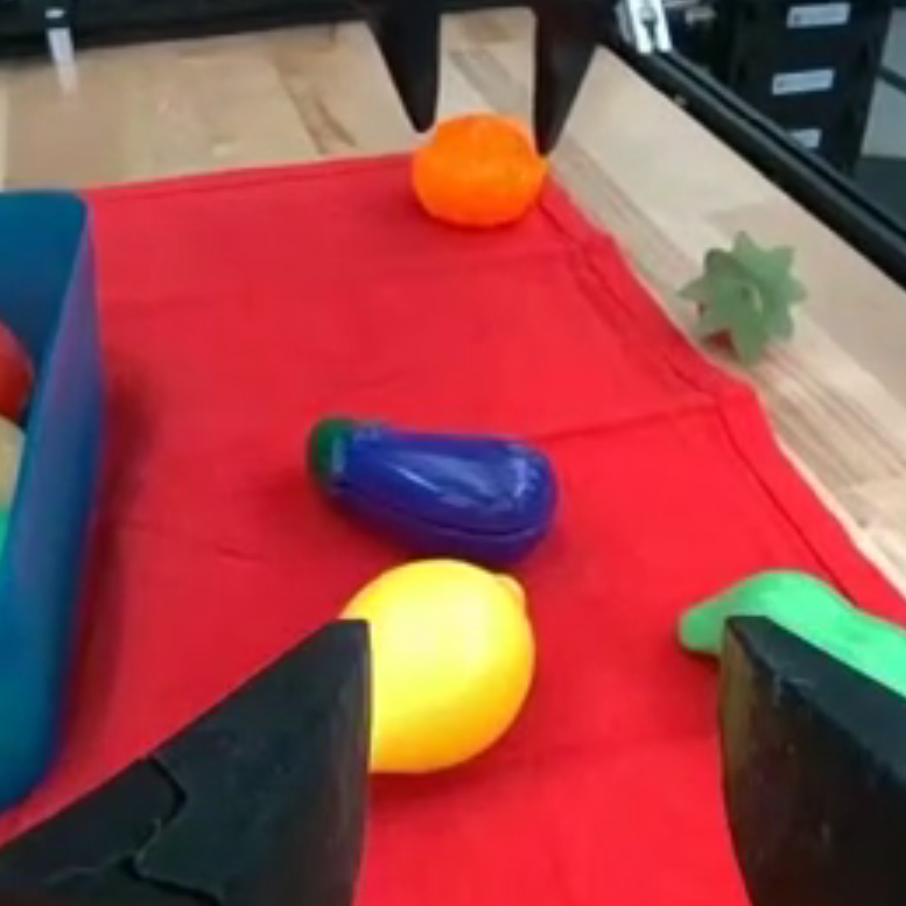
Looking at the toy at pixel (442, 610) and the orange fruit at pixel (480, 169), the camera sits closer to the toy.
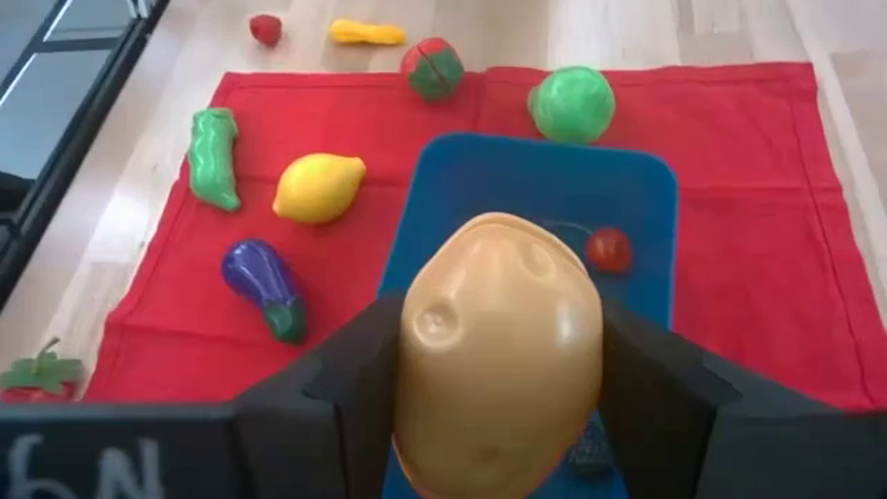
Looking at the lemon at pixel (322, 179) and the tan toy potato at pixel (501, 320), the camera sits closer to the tan toy potato.
